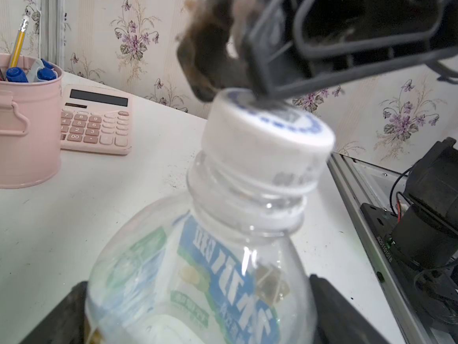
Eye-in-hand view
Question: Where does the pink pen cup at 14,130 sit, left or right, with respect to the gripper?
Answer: Left

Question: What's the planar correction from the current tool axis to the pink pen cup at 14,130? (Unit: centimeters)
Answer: 19 centimeters to the left, then 2 centimeters down

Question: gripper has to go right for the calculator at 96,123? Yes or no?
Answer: No

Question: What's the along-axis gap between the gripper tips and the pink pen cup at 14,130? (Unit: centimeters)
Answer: 18 centimeters

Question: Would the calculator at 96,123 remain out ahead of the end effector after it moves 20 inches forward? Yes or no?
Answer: No

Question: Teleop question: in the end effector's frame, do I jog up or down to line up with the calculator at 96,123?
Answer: Down

